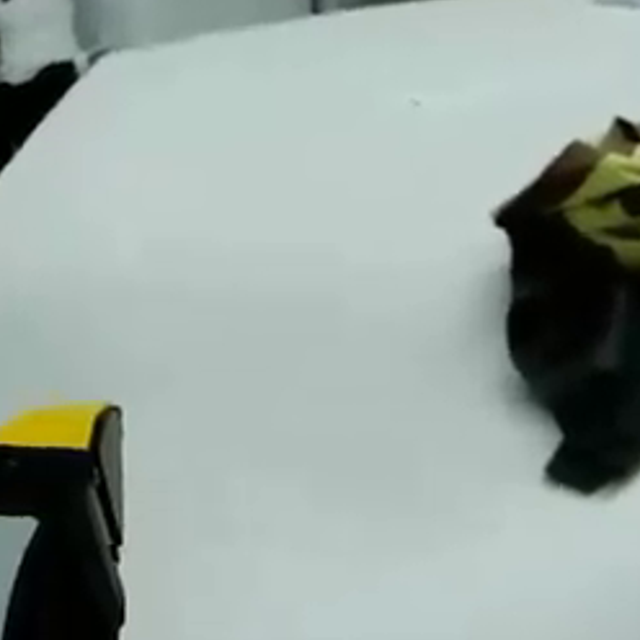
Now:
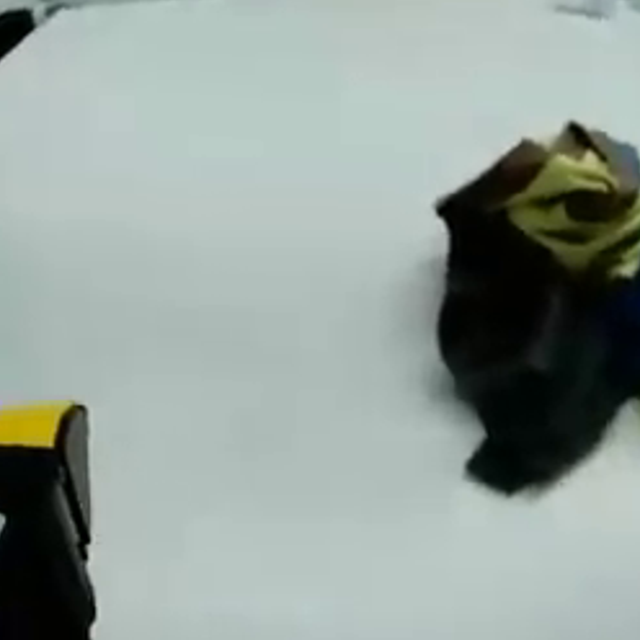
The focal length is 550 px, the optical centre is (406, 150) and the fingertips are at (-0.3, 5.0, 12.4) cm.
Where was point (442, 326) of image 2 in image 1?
[511, 332]
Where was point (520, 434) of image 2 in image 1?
[594, 434]
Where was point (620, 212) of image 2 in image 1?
out of view
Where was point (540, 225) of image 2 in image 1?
[597, 224]
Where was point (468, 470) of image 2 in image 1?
[546, 473]
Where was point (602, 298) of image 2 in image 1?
out of view
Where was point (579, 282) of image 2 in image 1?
out of view
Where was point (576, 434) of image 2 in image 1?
out of view
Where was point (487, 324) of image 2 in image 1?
[556, 326]
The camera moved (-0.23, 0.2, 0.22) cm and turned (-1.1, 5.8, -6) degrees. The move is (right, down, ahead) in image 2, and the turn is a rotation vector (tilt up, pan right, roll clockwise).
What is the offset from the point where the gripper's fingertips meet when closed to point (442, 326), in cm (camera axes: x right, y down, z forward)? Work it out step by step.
In image 1: (511, 332)
Lens distortion: small
Corrected for the turn = (511, 332) rotated by (1.1, -5.8, 6) degrees = (435, 325)
Parallax in x = 435 - 442 = -7 px, too small to triangulate
Estimated depth ≈ 23.3 cm
Right of the camera ≈ 1.6 cm
Down from the camera ≈ 7.7 cm
Offset = (right, down, depth) - fingertips = (1.6, 7.7, 23.3) - (-0.3, 5.0, 12.4) = (1.9, 2.7, 10.9) cm
Between the fingers? no
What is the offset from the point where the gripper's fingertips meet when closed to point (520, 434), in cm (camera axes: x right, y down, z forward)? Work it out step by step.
In image 1: (594, 434)
Lens distortion: too large to triangulate
Estimated depth ≈ 19.6 cm
Right of the camera ≈ 4.6 cm
Down from the camera ≈ 11.4 cm
Offset = (right, down, depth) - fingertips = (4.6, 11.4, 19.6) - (-0.3, 5.0, 12.4) = (4.9, 6.4, 7.2) cm
Between the fingers? no
